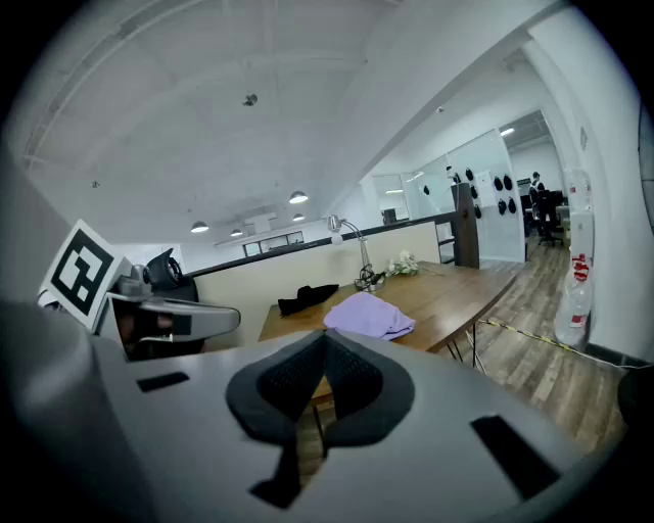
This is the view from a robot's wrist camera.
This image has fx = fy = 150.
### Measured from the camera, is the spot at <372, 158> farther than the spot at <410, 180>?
no

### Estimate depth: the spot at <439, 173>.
2.85 meters

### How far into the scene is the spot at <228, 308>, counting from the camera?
0.15 meters

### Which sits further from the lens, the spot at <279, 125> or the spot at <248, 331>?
the spot at <279, 125>

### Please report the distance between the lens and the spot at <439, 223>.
1.05 meters

